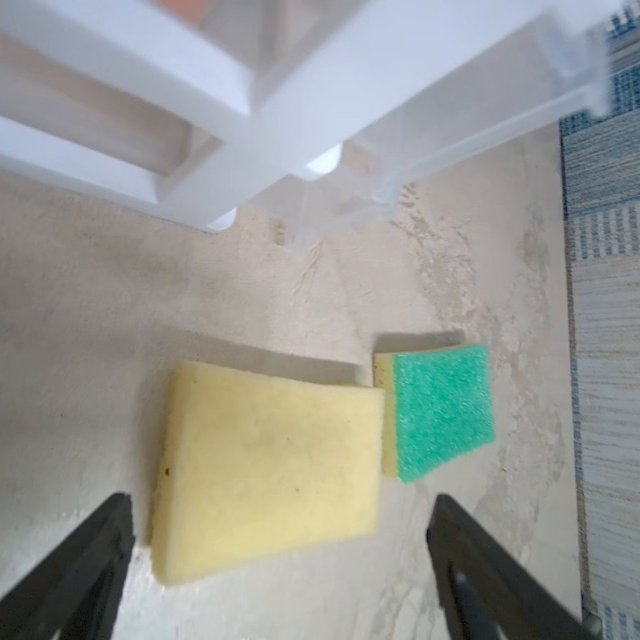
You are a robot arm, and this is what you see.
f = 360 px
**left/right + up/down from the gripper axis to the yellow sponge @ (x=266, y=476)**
left 8 millimeters; down 38 millimeters

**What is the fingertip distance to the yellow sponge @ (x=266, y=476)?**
58 millimeters

